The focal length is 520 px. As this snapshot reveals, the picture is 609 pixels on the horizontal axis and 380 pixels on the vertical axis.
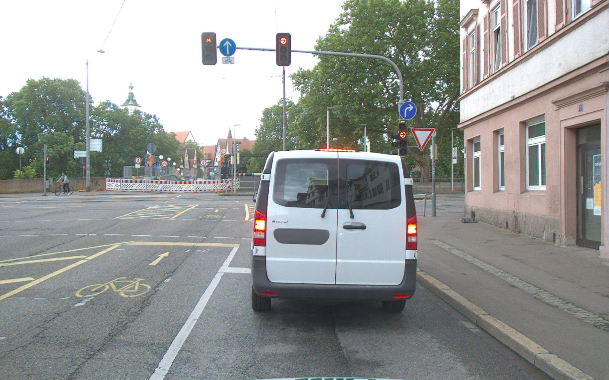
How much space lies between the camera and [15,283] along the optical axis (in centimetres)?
755

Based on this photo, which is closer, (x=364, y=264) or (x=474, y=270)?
(x=364, y=264)

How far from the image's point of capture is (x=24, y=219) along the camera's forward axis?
1907 cm

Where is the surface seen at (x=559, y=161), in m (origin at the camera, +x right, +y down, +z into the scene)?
(5.85, -0.63, 11.78)

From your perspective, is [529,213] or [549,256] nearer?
[549,256]

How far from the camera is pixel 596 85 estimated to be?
9923mm

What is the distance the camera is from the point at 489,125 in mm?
16638

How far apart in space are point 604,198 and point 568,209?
1.40 m

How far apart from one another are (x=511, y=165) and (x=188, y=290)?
10827mm

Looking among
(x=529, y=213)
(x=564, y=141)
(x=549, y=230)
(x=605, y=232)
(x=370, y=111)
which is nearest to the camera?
(x=605, y=232)

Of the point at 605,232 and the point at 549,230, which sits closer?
the point at 605,232

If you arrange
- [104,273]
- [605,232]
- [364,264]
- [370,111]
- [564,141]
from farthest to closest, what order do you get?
[370,111] > [564,141] > [605,232] > [104,273] > [364,264]

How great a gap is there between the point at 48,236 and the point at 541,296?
11.3m

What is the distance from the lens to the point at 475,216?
1842 centimetres

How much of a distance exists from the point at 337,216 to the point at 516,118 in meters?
10.7

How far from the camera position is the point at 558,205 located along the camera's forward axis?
11.8 m

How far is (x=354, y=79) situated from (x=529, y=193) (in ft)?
96.4

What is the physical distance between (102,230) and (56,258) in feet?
15.3

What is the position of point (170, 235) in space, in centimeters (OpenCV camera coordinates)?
(-345, 113, 1329)

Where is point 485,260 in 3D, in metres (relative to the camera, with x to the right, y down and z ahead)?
(3.52, 1.31, 9.99)

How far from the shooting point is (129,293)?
7.05 meters

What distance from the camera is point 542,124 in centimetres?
1322

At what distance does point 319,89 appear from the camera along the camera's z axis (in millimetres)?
44197
